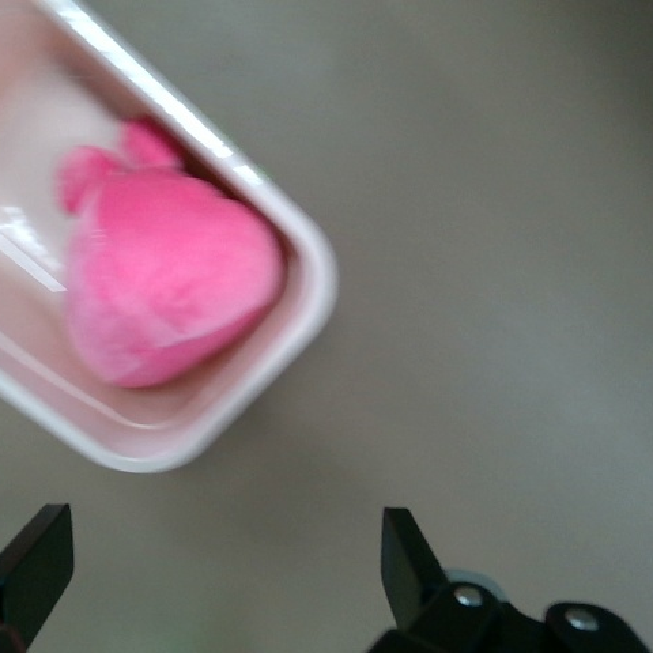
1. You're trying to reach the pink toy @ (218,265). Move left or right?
Left, no doubt.
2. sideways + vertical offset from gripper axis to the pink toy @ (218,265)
Move the gripper 0.9 inches left and 3.1 inches up.
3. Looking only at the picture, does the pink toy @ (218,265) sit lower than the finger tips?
No.
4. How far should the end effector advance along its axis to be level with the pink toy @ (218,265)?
About 8.8 inches along the axis.
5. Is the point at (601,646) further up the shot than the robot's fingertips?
No.
